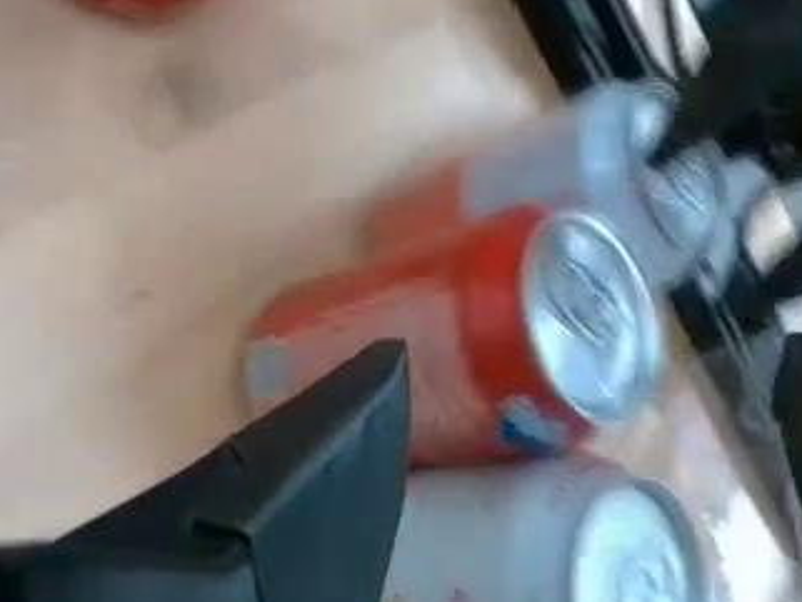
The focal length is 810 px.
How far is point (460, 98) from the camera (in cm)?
36.9
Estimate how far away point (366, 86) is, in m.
0.328
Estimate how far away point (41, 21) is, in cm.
23.8
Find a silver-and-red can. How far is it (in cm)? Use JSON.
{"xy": [545, 598], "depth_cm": 17.5}
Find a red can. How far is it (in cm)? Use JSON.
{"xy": [518, 308], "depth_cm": 18.4}
